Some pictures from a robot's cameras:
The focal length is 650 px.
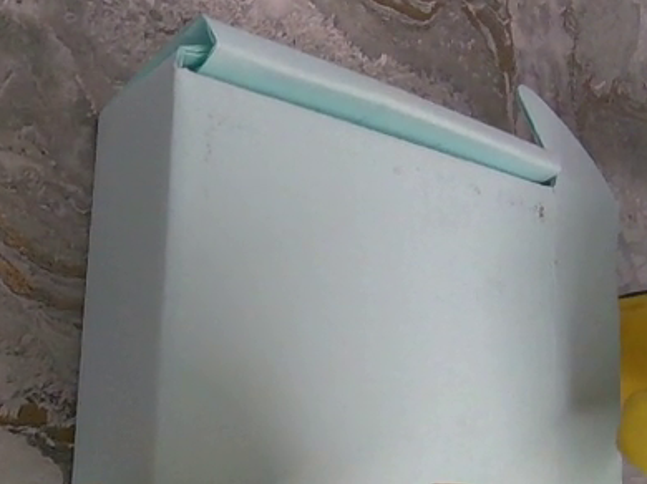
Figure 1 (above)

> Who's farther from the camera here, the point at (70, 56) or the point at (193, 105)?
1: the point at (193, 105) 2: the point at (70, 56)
2
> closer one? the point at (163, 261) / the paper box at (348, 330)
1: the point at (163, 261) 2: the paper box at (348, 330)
1
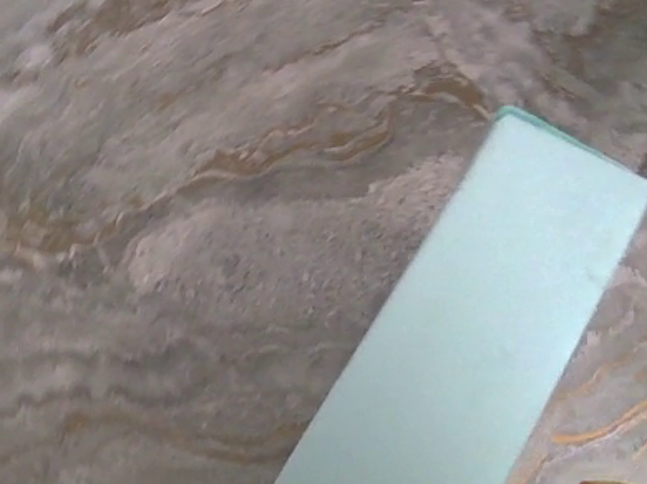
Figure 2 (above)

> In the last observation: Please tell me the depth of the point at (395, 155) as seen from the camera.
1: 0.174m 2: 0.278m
2
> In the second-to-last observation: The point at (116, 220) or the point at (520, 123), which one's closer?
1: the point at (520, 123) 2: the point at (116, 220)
2
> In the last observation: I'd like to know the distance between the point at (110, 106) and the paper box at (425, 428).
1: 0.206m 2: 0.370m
1
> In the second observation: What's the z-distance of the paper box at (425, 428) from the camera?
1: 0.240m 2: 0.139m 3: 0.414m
2
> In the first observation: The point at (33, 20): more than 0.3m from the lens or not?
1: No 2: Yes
1
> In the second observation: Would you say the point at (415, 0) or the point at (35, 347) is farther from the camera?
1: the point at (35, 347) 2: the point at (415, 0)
2
